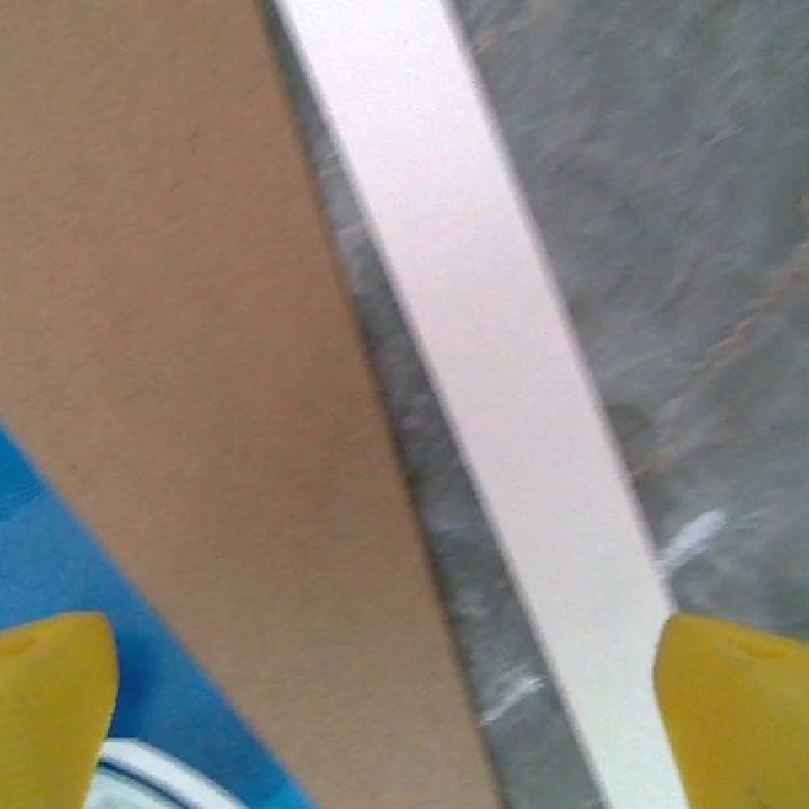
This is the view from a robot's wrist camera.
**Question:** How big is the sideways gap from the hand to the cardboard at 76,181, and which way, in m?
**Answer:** 0.05 m to the left.

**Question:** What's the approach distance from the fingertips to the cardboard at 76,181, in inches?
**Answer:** 2 in forward.

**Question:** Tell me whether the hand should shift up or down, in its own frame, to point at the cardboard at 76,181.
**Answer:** Up.

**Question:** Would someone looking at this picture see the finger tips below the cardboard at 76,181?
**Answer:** Yes.

